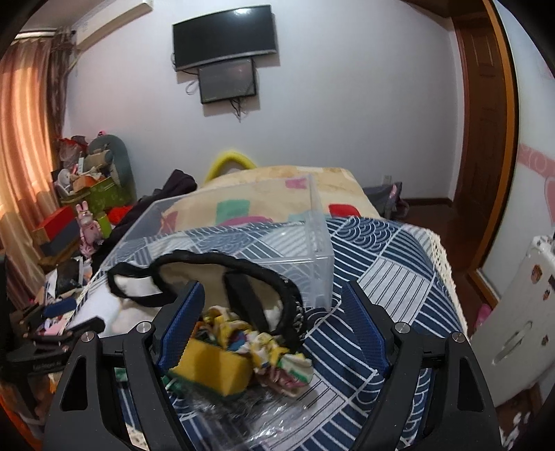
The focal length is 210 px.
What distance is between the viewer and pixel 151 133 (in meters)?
1.400

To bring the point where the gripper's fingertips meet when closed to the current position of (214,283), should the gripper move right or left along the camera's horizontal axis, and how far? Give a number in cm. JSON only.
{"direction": "left", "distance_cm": 4.3}

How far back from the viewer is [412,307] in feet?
0.543

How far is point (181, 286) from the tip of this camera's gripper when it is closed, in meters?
0.073

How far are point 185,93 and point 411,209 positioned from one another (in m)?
2.153

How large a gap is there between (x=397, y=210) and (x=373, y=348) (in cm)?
177.6

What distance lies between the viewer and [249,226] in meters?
0.335

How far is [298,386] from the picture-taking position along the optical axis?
106mm

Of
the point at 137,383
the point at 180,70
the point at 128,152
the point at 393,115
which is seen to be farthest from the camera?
the point at 128,152

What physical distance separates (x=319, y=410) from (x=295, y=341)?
2.91 inches

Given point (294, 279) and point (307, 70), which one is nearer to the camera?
point (294, 279)

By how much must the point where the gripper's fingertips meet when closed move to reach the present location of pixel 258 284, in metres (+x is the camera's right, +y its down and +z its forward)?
(-0.010, -0.002, 0.006)

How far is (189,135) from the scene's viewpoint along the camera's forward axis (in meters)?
1.439

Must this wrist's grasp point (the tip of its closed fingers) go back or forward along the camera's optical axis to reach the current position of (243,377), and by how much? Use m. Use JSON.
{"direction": "back", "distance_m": 0.019}

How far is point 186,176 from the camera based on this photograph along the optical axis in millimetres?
908

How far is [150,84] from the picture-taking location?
118.6 centimetres

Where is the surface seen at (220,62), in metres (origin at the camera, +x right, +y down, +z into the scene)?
(-0.350, -1.147, 1.104)

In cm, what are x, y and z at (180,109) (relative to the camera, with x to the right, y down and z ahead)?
(-68.0, -91.1, 132.7)

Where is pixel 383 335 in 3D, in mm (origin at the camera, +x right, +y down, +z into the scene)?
(43, 40, 67)

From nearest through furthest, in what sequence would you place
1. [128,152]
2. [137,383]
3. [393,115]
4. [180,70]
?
1. [137,383]
2. [180,70]
3. [393,115]
4. [128,152]

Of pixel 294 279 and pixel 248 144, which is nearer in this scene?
pixel 294 279

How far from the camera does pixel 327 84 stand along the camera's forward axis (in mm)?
1247

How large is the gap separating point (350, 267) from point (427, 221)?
182.3cm

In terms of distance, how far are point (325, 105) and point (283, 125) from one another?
1.146ft

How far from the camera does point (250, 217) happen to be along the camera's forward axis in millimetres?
327

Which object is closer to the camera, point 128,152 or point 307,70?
point 307,70

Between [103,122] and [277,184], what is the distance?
201.7cm
